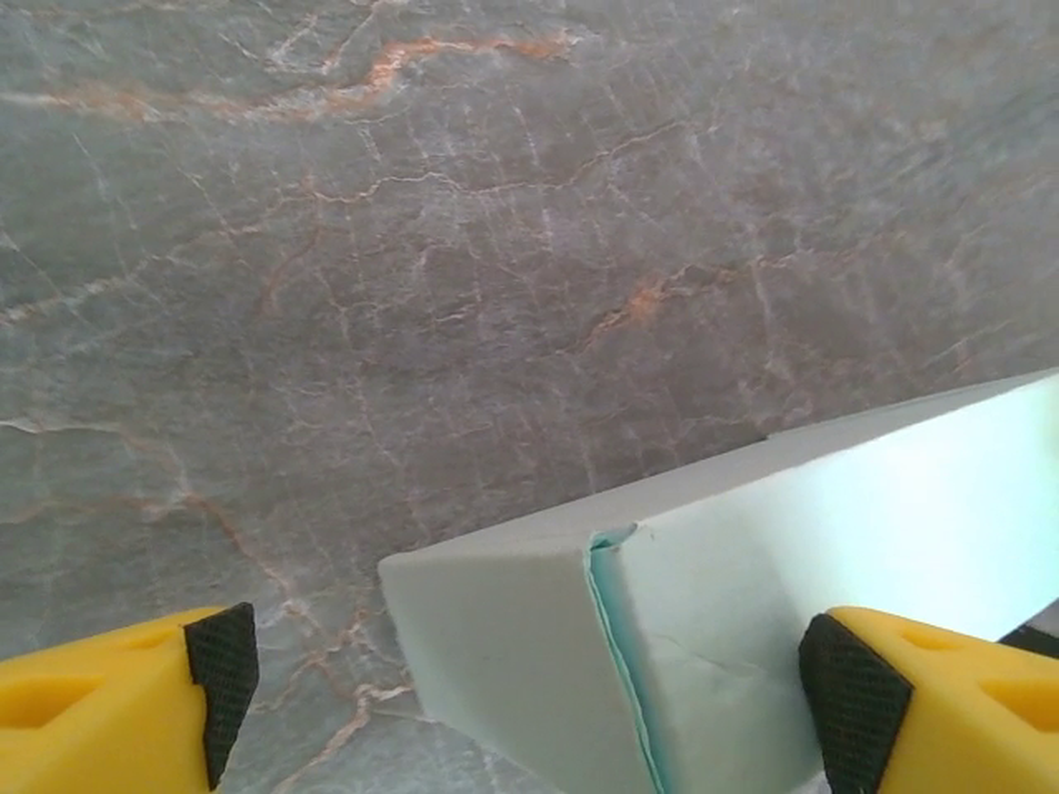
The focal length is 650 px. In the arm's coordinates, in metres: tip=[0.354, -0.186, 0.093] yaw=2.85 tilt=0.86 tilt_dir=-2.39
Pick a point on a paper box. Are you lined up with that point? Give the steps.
Paper box: pixel (608, 637)
Where the gripper would land, going straight down: (529, 639)
Error right in the picture ≈ 0.004 m
Error up in the picture ≈ 0.001 m
Picture right, in the arm's axes = (cos(yaw), sin(yaw)) = (cos(2.85), sin(2.85)) = (-0.958, 0.287)
Picture up, in the arm's axes = (-sin(yaw), cos(yaw)) = (-0.287, -0.958)
Move = error right × picture right + error up × picture up = 0.004 × (-0.958, 0.287) + 0.001 × (-0.287, -0.958) = (-0.004, 0.000) m
Target = tip + move = (0.354, -0.186) + (-0.004, 0.000) = (0.350, -0.186) m
Distance to move = √((-0.004)² + 0.000²) = 0.004 m
Lined up (within 0.02 m)? 0.004 < 0.02, so yes
